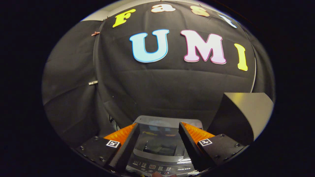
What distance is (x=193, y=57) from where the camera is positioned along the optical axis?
49.8cm

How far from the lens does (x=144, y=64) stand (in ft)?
1.945

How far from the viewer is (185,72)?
1.836 ft

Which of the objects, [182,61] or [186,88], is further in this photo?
[186,88]

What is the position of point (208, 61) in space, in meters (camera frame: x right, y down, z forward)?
(0.369, -0.260, 0.481)

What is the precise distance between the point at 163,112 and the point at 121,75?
1.804ft

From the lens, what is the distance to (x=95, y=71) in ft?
2.066

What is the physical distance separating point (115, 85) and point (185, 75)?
2.179 ft

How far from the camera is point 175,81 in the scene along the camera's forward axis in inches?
23.75

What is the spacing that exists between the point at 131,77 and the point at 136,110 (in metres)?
0.394

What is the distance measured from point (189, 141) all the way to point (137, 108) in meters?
0.763

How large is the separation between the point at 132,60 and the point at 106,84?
43.9 cm

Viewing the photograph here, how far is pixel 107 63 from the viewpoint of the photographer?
639 millimetres

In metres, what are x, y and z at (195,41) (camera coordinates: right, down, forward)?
(0.266, -0.431, 0.436)

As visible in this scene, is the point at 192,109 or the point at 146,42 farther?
the point at 192,109

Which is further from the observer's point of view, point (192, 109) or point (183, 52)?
point (192, 109)

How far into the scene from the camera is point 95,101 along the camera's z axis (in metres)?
0.670

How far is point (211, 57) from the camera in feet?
1.512

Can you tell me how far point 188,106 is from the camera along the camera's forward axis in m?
0.666

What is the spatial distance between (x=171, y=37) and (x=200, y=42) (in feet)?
0.725

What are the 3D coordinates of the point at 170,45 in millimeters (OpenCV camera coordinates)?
(84, -386, 497)
